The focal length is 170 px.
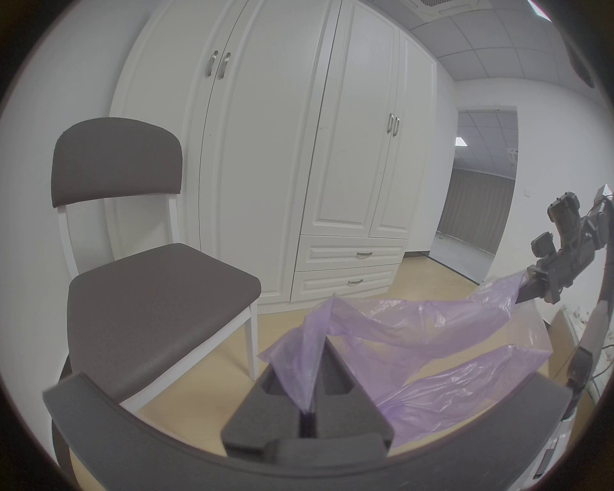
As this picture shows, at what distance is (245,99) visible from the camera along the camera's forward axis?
0.425m

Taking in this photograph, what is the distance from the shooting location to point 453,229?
4868mm

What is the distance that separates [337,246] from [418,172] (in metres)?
0.697

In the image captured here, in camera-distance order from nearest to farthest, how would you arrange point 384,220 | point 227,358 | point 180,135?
point 180,135 → point 227,358 → point 384,220

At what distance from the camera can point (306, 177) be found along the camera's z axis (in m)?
0.621

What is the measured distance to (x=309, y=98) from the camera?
0.494 m

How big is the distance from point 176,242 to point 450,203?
25.164 ft

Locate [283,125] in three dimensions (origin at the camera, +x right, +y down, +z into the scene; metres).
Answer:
(-0.081, -0.433, 0.509)

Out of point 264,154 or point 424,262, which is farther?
point 424,262

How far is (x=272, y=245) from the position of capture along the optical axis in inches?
26.81

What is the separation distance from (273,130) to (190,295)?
56.3cm

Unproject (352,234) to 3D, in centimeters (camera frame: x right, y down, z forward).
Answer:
(23.5, -6.1, 81.6)

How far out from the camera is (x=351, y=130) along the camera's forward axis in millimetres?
604

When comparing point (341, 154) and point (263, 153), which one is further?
point (341, 154)

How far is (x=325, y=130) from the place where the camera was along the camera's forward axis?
1.863 feet

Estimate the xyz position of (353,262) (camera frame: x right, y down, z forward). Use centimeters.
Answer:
(26.0, 9.2, 89.6)

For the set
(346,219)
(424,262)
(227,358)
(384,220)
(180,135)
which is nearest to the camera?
(180,135)

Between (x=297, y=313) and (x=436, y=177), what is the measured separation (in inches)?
93.52

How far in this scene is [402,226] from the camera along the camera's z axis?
0.953m

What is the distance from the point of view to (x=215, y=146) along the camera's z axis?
45.8 centimetres

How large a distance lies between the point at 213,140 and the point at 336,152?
468mm

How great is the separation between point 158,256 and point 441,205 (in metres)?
2.974

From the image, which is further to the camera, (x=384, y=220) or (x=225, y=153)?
(x=384, y=220)
